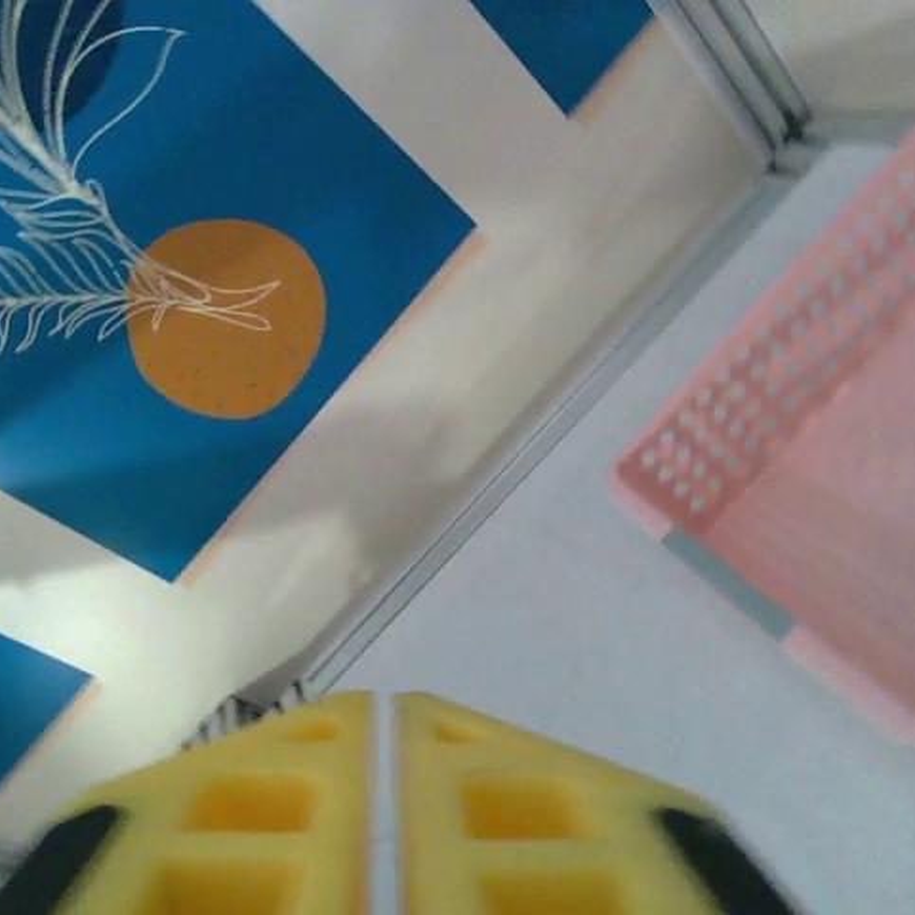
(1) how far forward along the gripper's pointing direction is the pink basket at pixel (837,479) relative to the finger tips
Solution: 279 mm
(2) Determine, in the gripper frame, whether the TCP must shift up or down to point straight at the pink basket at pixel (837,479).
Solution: down
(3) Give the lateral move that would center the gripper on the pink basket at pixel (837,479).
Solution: 240 mm right
